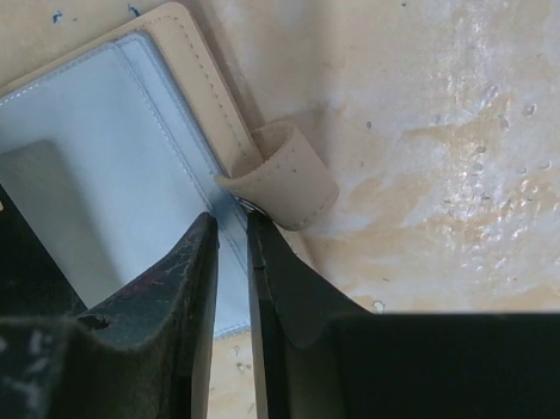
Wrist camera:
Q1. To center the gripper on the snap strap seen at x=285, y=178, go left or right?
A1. right

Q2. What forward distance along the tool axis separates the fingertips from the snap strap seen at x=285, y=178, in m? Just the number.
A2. 0.005

